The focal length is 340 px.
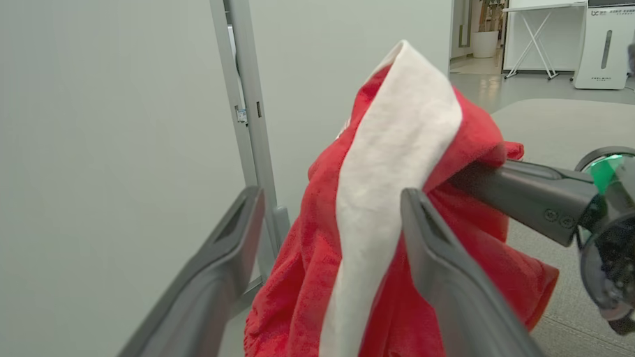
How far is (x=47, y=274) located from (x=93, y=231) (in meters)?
0.086

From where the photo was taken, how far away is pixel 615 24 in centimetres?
231.8

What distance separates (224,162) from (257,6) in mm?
313

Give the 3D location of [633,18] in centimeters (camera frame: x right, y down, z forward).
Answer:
(220.0, -111.9, 224.6)

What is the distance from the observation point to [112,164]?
0.537 meters

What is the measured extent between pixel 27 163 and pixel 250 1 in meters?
0.460

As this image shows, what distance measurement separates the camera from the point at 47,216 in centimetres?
48.6

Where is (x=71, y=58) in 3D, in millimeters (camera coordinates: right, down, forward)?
(-342, -167, 470)

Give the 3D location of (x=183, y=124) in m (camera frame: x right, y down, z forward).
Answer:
(-0.237, -0.097, 0.612)

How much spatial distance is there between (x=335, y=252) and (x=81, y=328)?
0.616 m

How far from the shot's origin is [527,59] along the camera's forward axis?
330.3 cm

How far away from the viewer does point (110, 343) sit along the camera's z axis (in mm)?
590

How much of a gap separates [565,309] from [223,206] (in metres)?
0.583

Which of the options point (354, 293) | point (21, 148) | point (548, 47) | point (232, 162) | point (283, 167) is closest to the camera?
point (354, 293)

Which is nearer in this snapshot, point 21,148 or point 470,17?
point 21,148

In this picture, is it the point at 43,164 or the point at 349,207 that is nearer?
the point at 349,207

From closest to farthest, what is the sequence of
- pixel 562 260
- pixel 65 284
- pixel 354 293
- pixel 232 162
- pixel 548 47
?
pixel 354 293, pixel 562 260, pixel 65 284, pixel 232 162, pixel 548 47

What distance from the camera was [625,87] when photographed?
8.185ft

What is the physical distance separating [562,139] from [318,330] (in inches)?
30.46

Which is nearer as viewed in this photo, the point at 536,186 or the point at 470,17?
the point at 536,186

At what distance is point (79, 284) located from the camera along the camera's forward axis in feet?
1.761

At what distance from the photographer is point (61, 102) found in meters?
0.472

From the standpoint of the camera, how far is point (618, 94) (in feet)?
7.907
